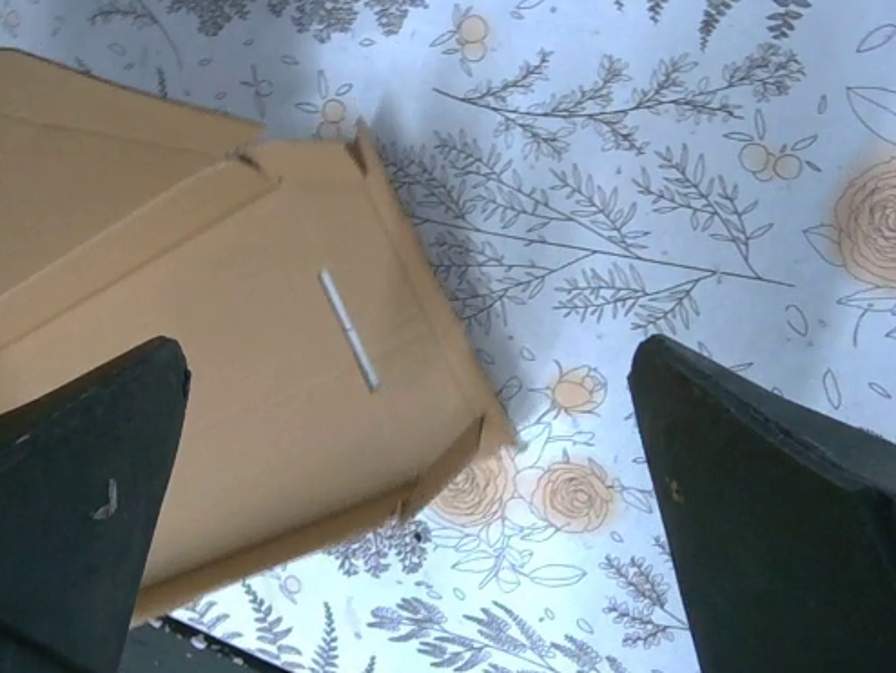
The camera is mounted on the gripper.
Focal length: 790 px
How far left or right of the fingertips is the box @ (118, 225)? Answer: Left 11.0 cm.
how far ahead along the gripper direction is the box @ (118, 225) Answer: 11.5 cm.
